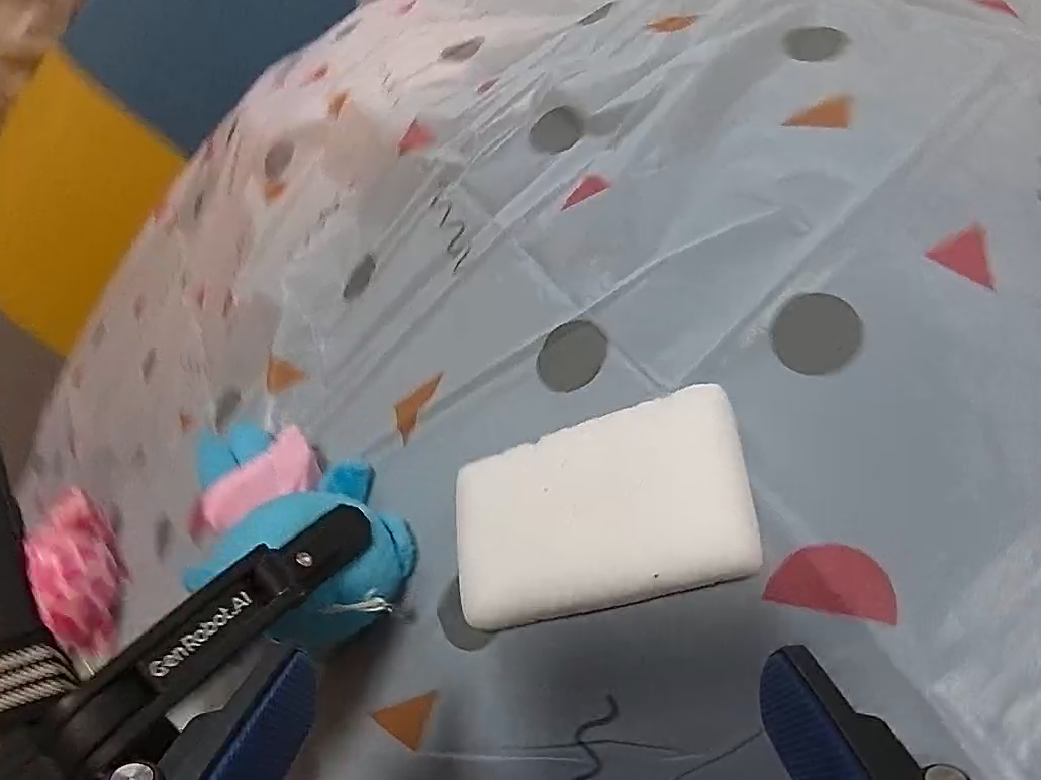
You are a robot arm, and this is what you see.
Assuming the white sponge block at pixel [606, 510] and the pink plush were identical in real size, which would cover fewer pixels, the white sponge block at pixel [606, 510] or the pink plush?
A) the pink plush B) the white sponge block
A)
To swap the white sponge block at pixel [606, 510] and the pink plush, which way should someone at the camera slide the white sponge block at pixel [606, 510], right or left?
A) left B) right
A)
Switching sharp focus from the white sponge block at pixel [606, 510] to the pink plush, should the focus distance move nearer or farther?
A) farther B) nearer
A)
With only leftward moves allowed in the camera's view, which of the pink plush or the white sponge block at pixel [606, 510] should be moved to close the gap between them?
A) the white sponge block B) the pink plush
A)
